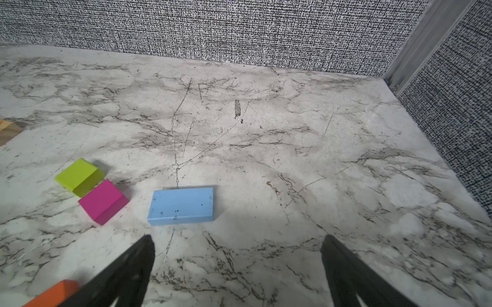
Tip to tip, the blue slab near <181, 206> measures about 6 centimeters.
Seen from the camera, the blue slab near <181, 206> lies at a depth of 17 centimeters.
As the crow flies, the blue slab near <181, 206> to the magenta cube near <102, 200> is 8 centimeters.
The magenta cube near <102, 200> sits 17 centimeters from the camera.
